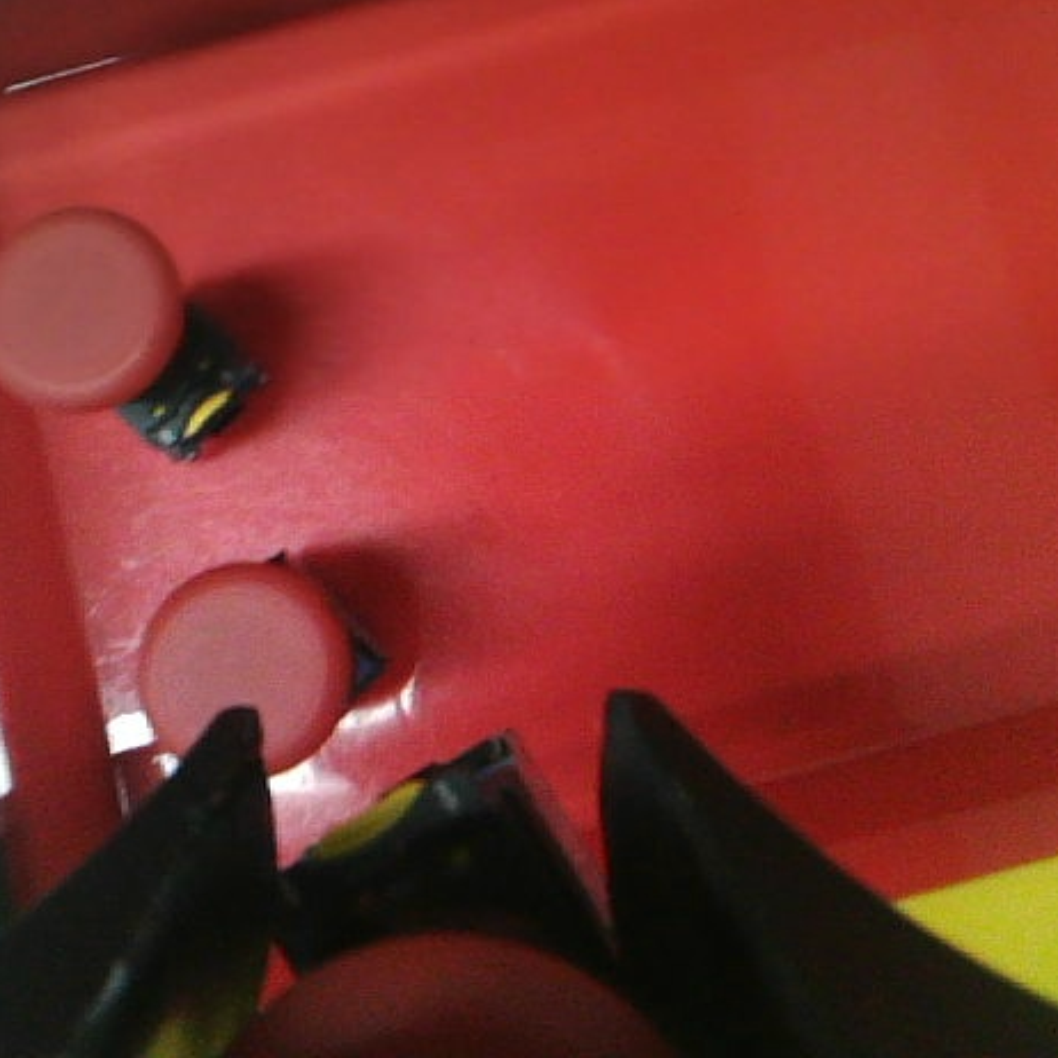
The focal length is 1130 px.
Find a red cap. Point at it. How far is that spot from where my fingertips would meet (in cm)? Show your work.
Where the fingertips would meet: pixel (454, 792), depth ~ 11.7 cm
Red cap: pixel (79, 312), depth ~ 20.5 cm
Forward = object depth - fingertip depth = 20.5 - 11.7 = 8.8 cm
Right of the fingertips ~ -6.6 cm
Down from the fingertips ~ -6.3 cm
Distance = sqrt(forward**2 + right**2 + down**2) = sqrt(8.8**2 + (-6.6)**2 + (-6.3)**2) = 12.7 cm
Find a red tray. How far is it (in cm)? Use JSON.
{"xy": [699, 312], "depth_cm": 27.5}
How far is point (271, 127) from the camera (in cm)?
28.5
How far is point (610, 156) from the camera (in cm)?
28.1
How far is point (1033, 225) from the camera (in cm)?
27.4
